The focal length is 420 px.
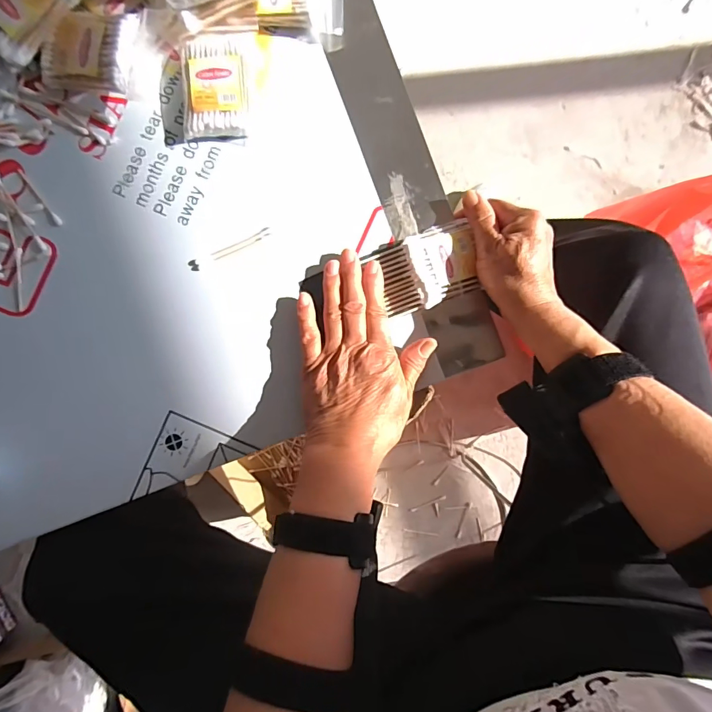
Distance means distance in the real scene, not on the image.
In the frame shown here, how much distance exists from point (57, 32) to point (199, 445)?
34.3cm

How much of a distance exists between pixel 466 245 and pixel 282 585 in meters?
0.29

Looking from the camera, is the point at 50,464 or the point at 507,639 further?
the point at 50,464

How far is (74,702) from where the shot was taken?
68.2 centimetres

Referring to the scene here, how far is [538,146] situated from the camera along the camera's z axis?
0.83 m

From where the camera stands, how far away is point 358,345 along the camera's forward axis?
1.110ft

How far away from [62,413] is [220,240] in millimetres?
213

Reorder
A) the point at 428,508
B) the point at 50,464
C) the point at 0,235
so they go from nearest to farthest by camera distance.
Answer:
the point at 0,235, the point at 50,464, the point at 428,508

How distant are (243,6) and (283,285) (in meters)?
0.22

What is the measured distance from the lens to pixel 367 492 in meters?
0.30

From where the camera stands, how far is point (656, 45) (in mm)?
852

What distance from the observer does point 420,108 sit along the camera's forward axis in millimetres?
831

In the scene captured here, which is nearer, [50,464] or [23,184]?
[23,184]

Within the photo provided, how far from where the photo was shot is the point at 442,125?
83.5 cm

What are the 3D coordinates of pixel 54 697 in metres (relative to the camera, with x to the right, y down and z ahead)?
(-0.475, 0.538, 0.658)

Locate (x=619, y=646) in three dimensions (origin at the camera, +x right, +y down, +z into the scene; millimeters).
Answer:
(173, 190, 274)

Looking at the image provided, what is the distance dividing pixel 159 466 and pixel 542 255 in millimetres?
363

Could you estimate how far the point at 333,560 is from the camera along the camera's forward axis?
0.27 metres

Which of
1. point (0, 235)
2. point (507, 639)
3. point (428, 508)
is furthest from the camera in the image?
point (428, 508)

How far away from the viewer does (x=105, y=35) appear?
1.040ft

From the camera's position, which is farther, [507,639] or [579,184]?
[579,184]

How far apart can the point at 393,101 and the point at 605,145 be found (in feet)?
2.29

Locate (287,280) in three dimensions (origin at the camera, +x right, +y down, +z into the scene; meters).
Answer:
(-0.059, -0.064, 0.357)
